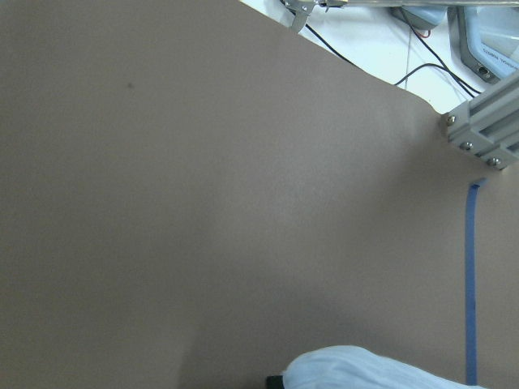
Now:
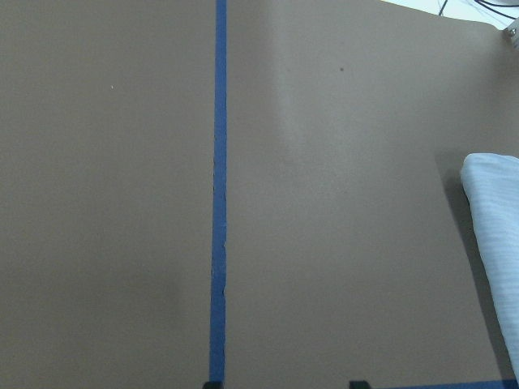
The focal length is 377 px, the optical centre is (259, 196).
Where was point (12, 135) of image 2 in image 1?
out of view
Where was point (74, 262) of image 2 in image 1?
out of view
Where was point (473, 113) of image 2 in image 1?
[332, 218]
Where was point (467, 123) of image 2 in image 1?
[312, 230]
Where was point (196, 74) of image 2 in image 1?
out of view
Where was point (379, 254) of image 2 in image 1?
out of view
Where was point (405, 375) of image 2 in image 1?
out of view
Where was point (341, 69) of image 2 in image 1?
[130, 87]
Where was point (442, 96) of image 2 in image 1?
[291, 177]
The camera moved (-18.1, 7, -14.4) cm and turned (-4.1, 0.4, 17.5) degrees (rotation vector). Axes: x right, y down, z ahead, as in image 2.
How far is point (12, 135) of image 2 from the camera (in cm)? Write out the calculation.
Match in image 1: out of view, so can't triangulate
Depth by eye ≈ 25.5 cm
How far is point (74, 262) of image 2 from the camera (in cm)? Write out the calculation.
Match in image 1: out of view, so can't triangulate
Depth by eye ≈ 23.4 cm
